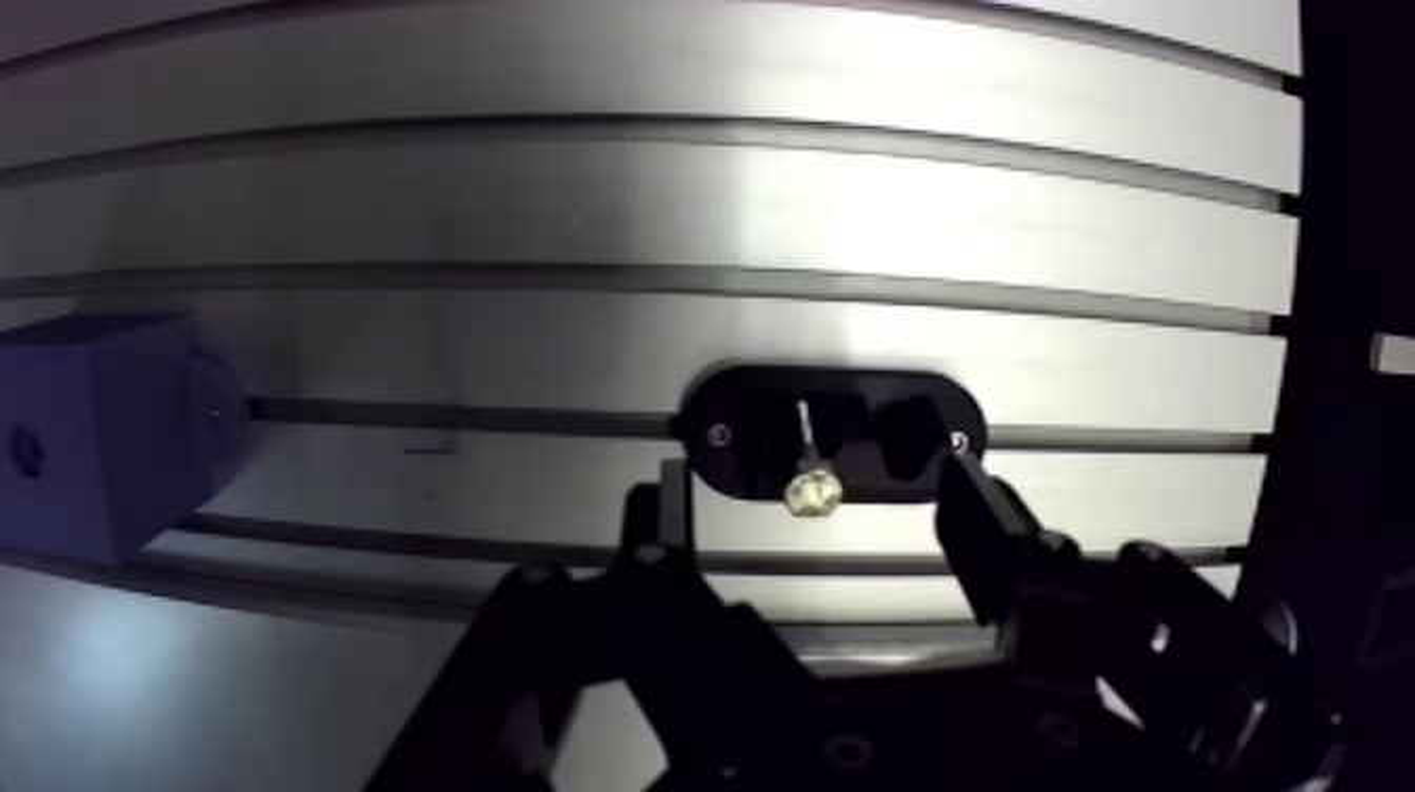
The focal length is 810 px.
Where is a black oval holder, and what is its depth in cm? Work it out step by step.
Pixel: (738, 432)
Endpoints: (672, 431), (986, 436)
Apparent span = √((986 − 672)² + (436 − 431)²) = 314 px
Actual span ≈ 10.8 cm
Distance from the camera = focal length × actual span ÷ apparent span = 810 × 10.8 ÷ 314 = 27.9 cm
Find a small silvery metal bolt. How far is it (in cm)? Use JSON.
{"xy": [807, 468], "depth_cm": 22.9}
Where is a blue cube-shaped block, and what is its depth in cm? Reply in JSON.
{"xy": [97, 432], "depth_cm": 21.1}
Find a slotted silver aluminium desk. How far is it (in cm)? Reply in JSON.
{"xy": [630, 188], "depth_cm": 25.6}
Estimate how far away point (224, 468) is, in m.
0.278
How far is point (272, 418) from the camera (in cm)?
28.1
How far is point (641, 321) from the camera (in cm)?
26.6
